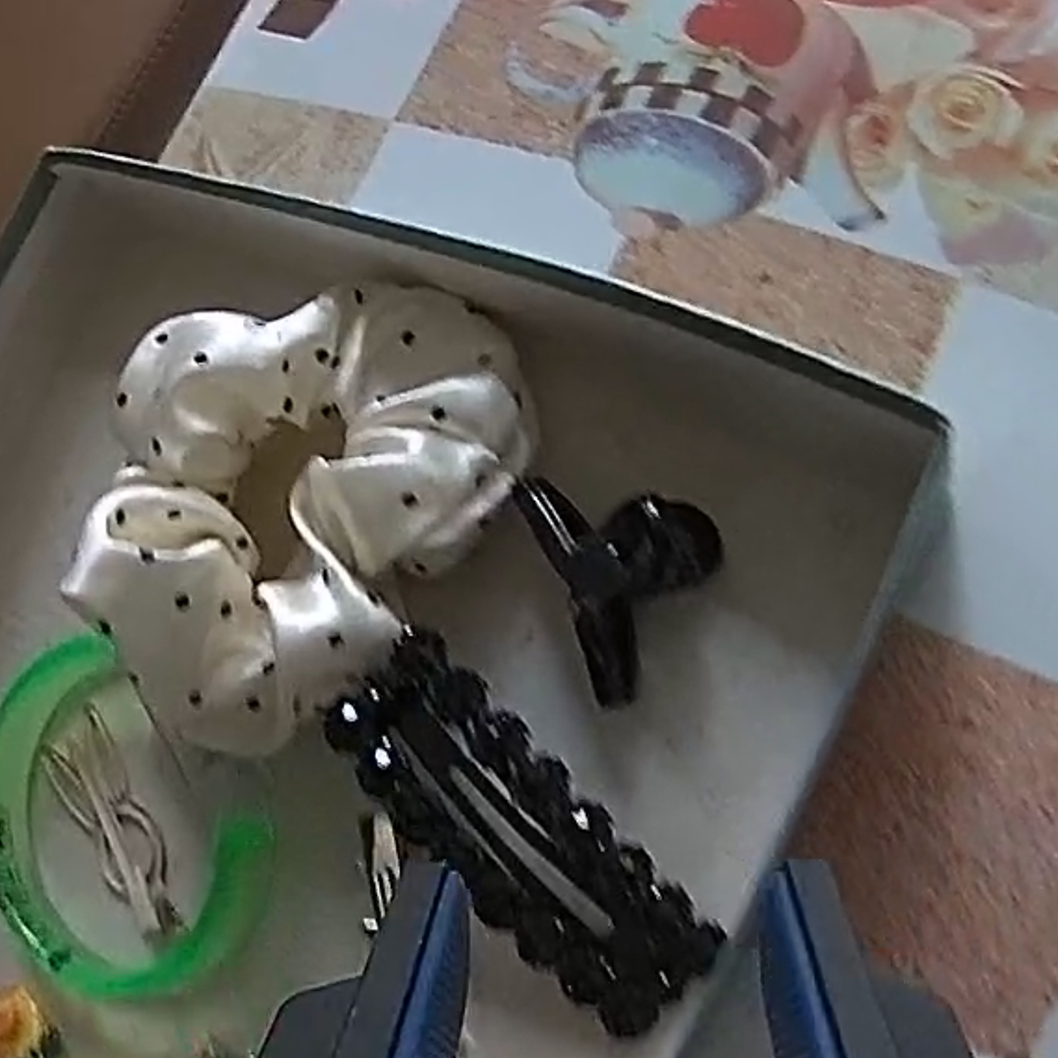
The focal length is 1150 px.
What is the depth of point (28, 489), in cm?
25.2
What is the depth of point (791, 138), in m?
0.215
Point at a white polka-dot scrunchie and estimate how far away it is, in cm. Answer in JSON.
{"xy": [229, 655], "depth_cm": 19.1}
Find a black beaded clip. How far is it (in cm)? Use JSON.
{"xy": [456, 772], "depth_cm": 19.3}
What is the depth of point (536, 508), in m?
0.198
